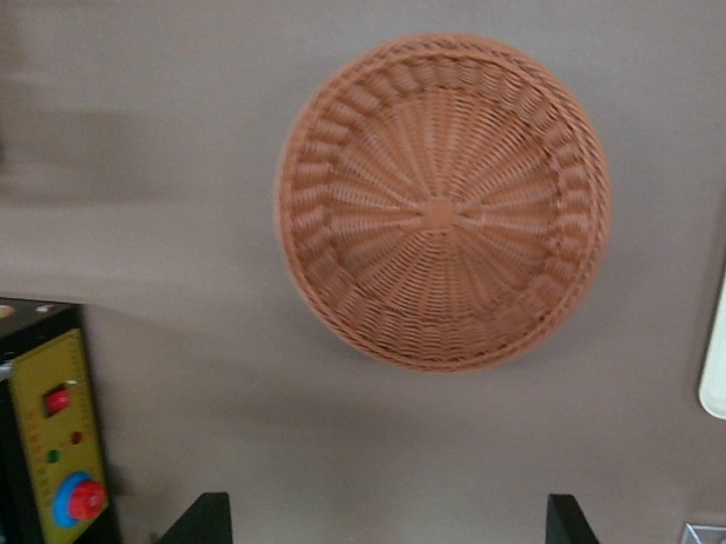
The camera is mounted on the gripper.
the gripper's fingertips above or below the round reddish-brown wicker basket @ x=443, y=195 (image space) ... below
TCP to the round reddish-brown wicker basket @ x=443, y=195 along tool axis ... 36.2 cm
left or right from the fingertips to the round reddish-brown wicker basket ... right
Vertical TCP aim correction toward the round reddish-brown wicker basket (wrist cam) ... up
